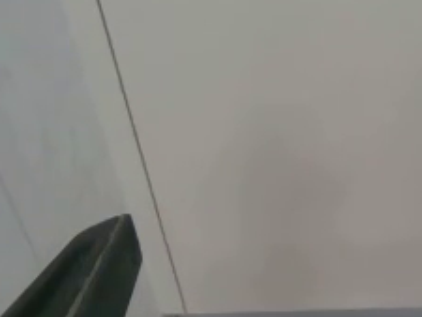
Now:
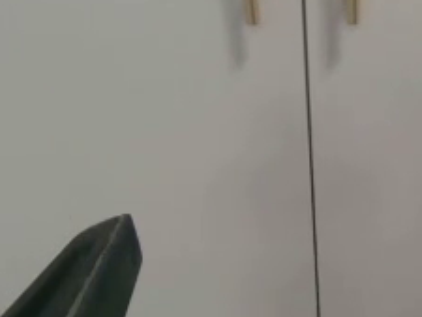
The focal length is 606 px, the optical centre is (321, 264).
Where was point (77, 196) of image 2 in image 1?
[278, 145]
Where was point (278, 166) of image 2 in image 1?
out of view
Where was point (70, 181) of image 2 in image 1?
[274, 131]
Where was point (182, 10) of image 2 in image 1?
out of view
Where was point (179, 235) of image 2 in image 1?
[364, 182]
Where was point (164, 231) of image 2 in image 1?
[351, 179]
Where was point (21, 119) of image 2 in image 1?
[243, 72]
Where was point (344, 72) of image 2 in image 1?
out of view
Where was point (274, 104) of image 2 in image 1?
out of view
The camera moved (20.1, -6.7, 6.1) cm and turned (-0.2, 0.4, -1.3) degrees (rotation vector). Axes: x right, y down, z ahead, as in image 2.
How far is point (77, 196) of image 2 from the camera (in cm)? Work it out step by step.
In image 1: (278, 145)
Lens distortion: small
With the camera's turn undone = (278, 145) rotated by (0.2, -0.4, 1.3) degrees = (276, 142)
Parallax in x = 276 - 77 = 199 px
Pixels from centre = 276 - 321 = -45 px
Depth = (focal length * move right - pixels from centre * move ahead) / parallax = (606 * 20.1 - (-45) * 6.1) / 199 = (12180.6 - (-274.5)) / 199 = 12455.1 / 199 = 62.6 cm
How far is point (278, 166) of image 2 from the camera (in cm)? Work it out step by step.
In image 1: out of view, so can't triangulate
Depth by eye: about 59.4 cm
